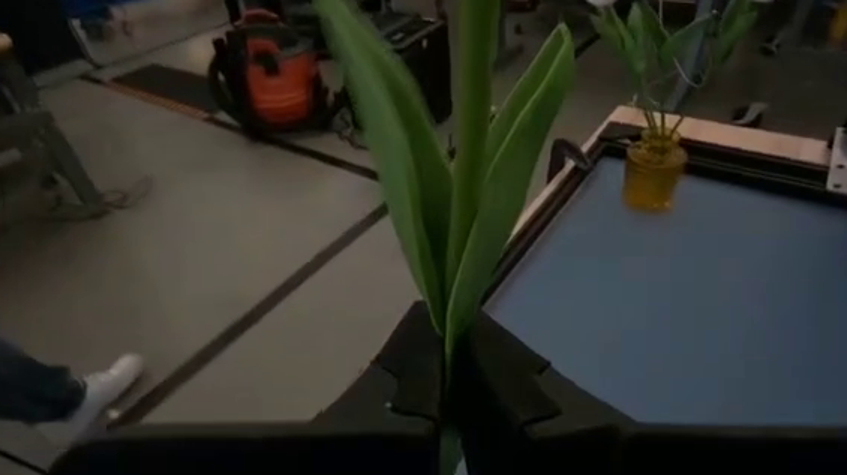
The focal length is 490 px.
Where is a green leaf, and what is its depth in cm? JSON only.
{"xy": [514, 164], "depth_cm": 9.5}
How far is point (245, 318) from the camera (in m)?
1.755
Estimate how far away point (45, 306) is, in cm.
189.8
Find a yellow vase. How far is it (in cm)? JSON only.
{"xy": [654, 155], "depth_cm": 61.8}
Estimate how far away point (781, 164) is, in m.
0.678
